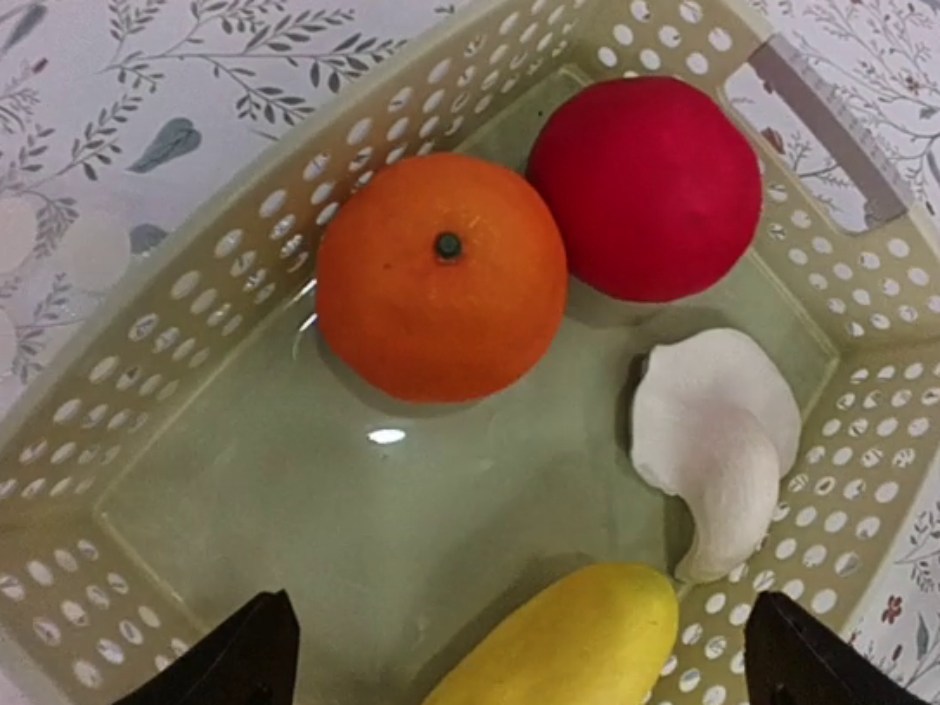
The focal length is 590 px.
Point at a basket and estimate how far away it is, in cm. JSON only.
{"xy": [196, 461], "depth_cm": 18.1}
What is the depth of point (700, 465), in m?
0.20
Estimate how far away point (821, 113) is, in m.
0.18
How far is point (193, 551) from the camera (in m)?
0.17
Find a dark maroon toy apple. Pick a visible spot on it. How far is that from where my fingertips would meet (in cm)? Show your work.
Where the fingertips would meet: at (520, 630), depth ≈ 9.4 cm
Dark maroon toy apple: at (646, 174), depth ≈ 16.3 cm
Ahead = object depth − fingertip depth = 16.3 − 9.4 = 6.9 cm
Right of the fingertips ≈ 3.6 cm
Down from the fingertips ≈ -9.7 cm
Distance = √(ahead² + right² + down²) = √(6.9² + 3.6² + (-9.7)²) = 12.4 cm
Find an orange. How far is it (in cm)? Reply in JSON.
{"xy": [442, 262], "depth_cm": 14.4}
